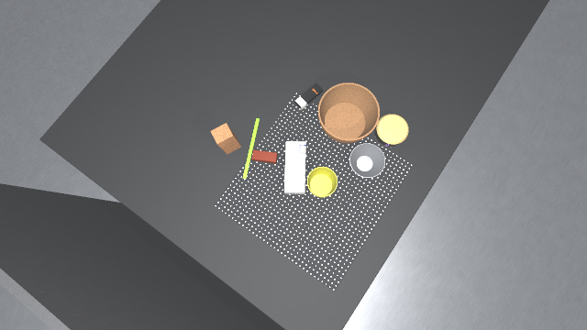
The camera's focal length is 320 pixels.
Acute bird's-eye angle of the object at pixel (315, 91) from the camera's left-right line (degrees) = 41
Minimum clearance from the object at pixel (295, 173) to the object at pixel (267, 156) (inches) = 0.9
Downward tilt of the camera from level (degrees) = 78
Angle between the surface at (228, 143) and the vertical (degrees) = 1
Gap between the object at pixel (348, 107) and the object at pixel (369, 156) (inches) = 0.4
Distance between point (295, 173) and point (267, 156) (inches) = 3.7
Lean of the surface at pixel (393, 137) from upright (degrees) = 89
